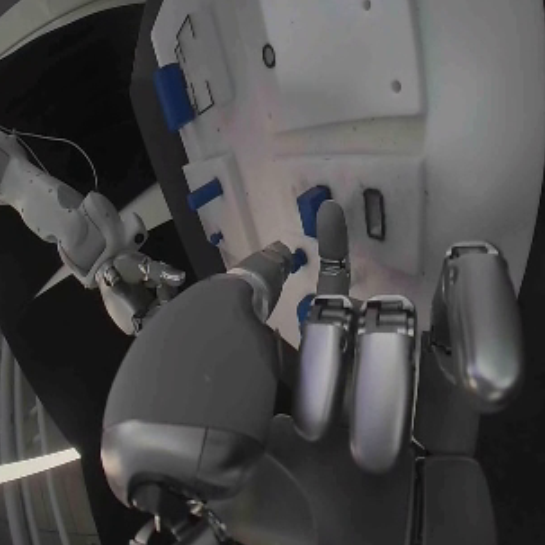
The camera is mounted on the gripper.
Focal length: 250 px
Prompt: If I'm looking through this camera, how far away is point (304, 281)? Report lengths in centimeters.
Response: 23.2cm

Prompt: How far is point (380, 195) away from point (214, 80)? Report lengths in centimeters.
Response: 15.3cm

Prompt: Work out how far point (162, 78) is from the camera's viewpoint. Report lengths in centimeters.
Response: 22.2cm

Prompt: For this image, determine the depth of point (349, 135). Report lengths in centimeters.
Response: 12.1cm

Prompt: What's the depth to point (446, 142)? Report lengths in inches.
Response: 3.2in

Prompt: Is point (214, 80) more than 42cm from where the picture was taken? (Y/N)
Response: N

